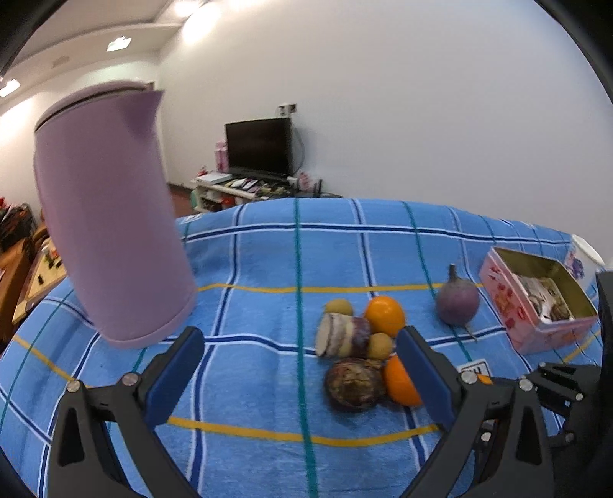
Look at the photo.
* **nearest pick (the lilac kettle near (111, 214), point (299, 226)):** the lilac kettle near (111, 214)
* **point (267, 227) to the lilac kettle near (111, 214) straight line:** 18.3 centimeters
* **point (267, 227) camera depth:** 28.3 centimeters
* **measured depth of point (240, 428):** 12.0 centimeters
